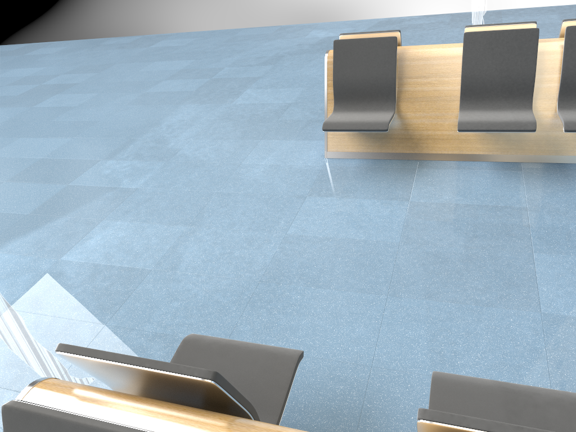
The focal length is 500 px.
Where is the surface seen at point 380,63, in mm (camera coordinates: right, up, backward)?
(707, 1163, -3811)

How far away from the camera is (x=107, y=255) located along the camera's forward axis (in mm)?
3362

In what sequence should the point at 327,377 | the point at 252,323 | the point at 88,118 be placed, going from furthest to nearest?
the point at 88,118, the point at 252,323, the point at 327,377

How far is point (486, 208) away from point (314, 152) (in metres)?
1.59

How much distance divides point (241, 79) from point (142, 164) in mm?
2431

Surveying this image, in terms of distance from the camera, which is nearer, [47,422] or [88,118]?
[47,422]

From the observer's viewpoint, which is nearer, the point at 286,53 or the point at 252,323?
the point at 252,323

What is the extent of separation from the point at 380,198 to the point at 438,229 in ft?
1.78

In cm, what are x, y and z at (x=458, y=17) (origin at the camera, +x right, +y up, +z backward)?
(269, 313, -786)

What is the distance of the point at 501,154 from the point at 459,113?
46 cm

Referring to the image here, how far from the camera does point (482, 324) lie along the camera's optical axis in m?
2.41

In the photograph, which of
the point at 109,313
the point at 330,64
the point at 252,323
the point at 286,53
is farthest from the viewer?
the point at 286,53

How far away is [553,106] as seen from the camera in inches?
140

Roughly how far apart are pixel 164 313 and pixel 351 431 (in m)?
1.26

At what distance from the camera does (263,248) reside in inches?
126

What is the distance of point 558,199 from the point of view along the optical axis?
322cm

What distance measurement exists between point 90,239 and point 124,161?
1.32 metres

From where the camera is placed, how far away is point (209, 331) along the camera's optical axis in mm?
2611

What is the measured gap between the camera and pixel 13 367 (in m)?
2.58

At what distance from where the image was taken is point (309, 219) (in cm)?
341

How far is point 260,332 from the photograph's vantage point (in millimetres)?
2556

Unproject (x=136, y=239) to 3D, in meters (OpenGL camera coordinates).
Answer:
(-1.06, -0.17, -3.48)

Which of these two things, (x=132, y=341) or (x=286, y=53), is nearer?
(x=132, y=341)
